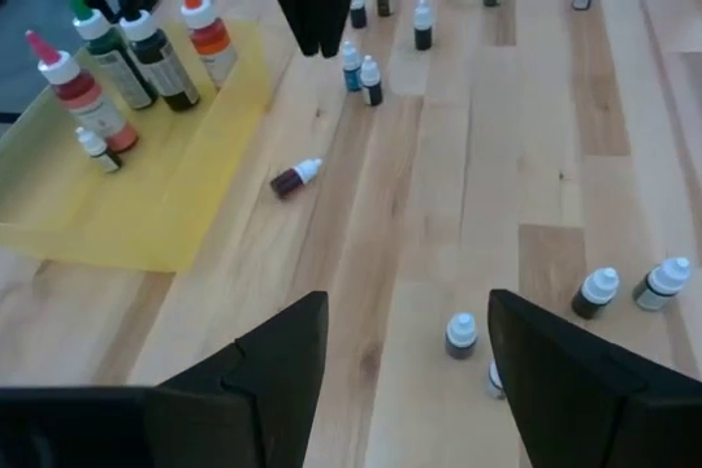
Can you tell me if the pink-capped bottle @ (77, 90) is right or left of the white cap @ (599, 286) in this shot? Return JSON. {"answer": "left"}
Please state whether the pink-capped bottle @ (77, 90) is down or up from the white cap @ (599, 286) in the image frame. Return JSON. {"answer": "up"}
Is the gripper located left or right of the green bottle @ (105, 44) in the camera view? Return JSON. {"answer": "right"}
